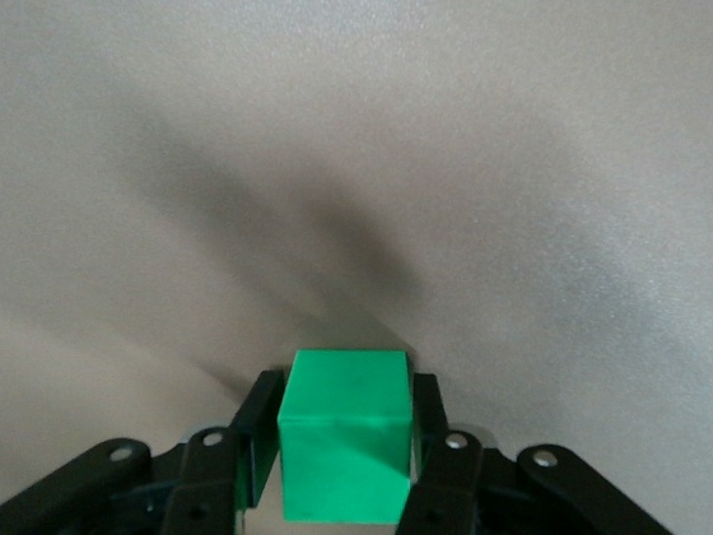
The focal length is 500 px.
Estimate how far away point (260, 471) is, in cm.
13.1
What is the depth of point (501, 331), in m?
0.151
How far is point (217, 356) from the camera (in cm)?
15.4
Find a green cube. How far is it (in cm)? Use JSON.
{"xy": [346, 451], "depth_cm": 11.8}
